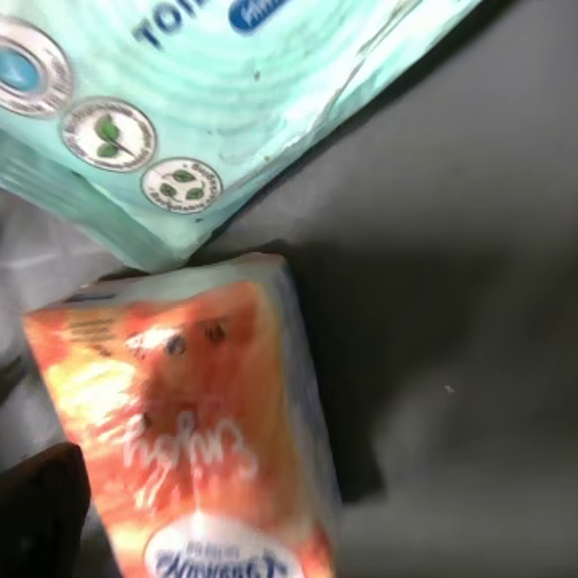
Is my hand nearer to the orange packet seen at (170, 352) or to the green wipes packet seen at (130, 109)? Tell me briefly. Answer: the orange packet
